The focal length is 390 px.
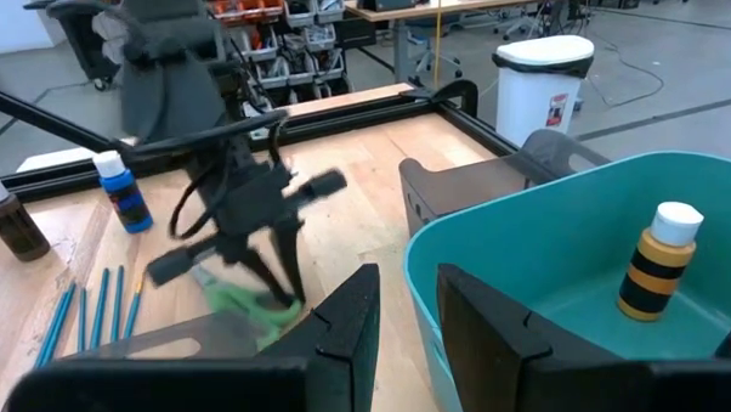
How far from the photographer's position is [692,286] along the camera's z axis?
1.069 feet

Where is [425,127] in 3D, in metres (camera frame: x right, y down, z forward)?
(0.102, -0.134, 0.667)

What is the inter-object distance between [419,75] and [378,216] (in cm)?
332.4

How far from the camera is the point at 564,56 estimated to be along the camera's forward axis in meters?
1.79

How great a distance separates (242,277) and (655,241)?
362 millimetres

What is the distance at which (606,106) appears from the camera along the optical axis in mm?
2732

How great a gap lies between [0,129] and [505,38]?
4.87 metres

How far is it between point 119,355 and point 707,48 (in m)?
4.88

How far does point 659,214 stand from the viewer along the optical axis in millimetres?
275

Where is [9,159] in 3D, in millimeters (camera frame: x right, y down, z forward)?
(-2435, -315, 2678)

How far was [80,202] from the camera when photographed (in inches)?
21.93

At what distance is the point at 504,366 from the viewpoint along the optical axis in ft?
0.21

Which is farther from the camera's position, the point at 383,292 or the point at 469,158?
the point at 469,158

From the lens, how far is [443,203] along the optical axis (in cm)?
44.5

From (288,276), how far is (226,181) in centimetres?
11.5

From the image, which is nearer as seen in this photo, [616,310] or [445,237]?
[445,237]

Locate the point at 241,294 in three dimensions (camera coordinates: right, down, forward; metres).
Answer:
(-0.121, 0.087, 0.382)

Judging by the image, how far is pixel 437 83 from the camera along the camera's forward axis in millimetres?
3354

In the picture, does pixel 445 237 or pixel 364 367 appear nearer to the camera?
pixel 364 367

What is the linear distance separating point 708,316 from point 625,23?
17.702 feet

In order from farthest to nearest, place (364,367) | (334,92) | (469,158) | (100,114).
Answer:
(100,114) → (334,92) → (469,158) → (364,367)

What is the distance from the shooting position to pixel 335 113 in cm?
70.9

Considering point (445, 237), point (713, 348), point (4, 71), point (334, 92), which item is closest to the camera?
point (445, 237)
